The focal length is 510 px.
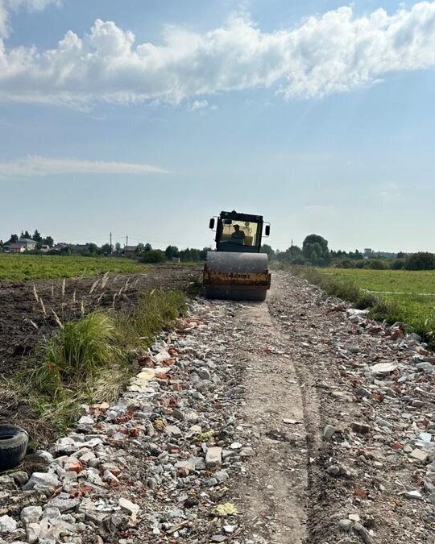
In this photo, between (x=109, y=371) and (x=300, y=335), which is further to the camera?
(x=300, y=335)

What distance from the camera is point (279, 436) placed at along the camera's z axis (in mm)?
5319

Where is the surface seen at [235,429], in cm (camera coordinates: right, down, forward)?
(19, 168, 542)

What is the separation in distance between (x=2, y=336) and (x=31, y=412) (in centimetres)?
369

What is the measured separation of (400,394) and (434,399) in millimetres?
499

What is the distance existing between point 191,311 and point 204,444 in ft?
26.4

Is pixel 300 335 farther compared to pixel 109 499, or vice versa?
pixel 300 335

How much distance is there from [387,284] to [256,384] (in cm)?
2472

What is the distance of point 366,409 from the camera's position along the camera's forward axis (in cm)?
635

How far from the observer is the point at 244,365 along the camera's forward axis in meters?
8.13

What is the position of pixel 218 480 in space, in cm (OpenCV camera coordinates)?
(1, 182, 443)

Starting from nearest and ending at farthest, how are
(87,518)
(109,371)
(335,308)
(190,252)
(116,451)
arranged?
(87,518) → (116,451) → (109,371) → (335,308) → (190,252)

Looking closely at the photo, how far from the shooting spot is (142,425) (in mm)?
5484

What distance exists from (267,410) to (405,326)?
229 inches

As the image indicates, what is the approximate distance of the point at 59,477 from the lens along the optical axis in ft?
13.6

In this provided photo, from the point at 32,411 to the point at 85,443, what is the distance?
2.78ft

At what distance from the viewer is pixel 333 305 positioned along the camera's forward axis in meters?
16.4

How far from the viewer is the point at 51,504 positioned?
3.73m

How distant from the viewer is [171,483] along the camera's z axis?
451cm

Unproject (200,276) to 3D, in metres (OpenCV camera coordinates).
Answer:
(-0.72, 0.19, 22.89)

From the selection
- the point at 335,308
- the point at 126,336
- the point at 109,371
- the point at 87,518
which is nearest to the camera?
the point at 87,518

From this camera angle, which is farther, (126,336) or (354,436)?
(126,336)

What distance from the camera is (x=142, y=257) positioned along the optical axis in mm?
67324
